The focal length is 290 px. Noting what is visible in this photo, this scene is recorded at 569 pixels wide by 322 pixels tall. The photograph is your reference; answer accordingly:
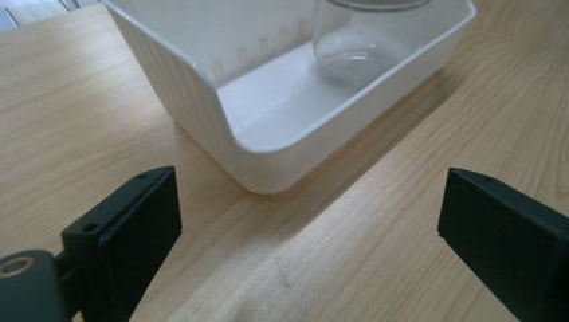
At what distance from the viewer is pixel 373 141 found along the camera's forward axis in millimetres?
206

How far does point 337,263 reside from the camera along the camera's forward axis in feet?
0.500

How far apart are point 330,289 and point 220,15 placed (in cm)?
20.7

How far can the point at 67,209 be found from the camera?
0.180m

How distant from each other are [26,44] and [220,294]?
0.365 meters

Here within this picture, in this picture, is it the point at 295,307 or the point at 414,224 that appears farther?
the point at 414,224

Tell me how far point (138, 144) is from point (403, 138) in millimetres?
192

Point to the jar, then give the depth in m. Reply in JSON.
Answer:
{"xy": [365, 40], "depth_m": 0.197}

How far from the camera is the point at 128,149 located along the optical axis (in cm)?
21.1

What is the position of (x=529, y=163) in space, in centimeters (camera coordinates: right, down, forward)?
(16.0, 0.1, 18.8)

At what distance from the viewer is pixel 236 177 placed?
0.564 ft

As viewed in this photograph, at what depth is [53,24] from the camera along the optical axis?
1.145 ft

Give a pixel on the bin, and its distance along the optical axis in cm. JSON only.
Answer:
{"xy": [203, 109], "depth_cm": 14.1}

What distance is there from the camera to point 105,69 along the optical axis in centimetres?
28.2

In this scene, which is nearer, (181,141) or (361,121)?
(361,121)

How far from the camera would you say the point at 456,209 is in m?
0.087

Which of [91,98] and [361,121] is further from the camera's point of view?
[91,98]

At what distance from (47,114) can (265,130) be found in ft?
0.612

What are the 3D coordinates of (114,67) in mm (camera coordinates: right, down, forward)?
(-166, -91, 282)
